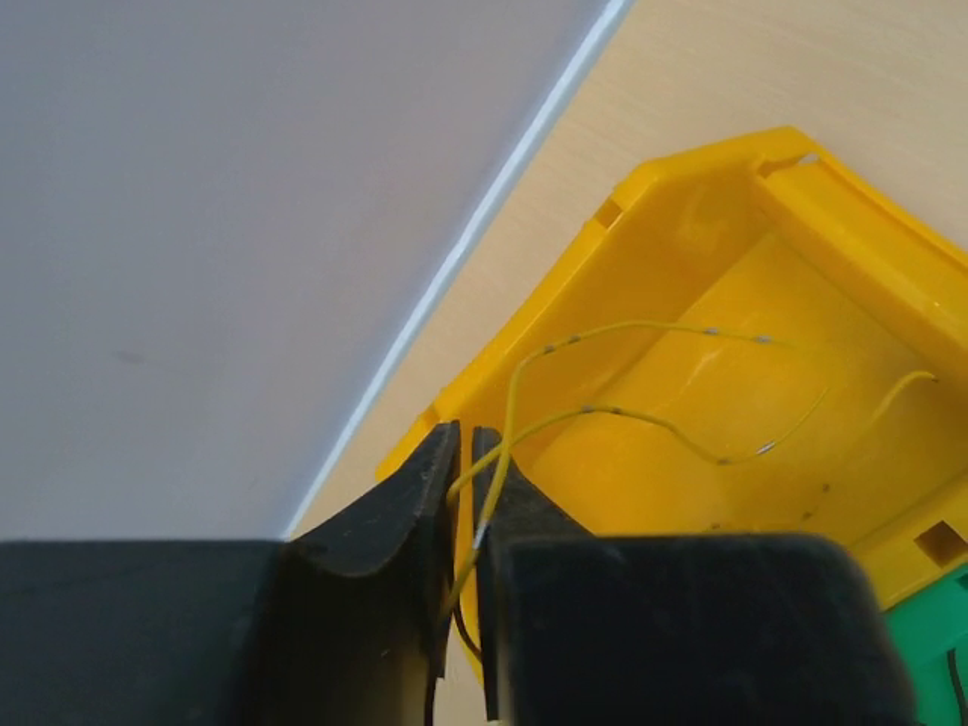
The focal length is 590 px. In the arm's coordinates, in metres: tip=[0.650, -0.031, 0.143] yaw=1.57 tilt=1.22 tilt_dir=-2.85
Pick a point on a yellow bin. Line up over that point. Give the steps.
Yellow bin: at (747, 238)
Spot straight below the gripper: (646, 461)
Offset right in the image: about 0.050 m
Offset up in the image: about 0.075 m
Image right, in the arm's axes = (cos(yaw), sin(yaw)) = (cos(1.57), sin(1.57)) = (0.001, 1.000)
Image up, in the arm's axes = (-sin(yaw), cos(yaw)) = (-1.000, 0.001)
Move = offset right * image right + offset up * image up = 0.050 * (0.001, 1.000) + 0.075 * (-1.000, 0.001) = (-0.075, 0.050) m
Goal = tip + move = (0.650, -0.031) + (-0.075, 0.050) = (0.575, 0.019) m
Distance to move = sqrt((-0.075)^2 + 0.050^2) = 0.090 m
Lined up to begin with (within 0.02 m)? 0.090 >= 0.02, so no
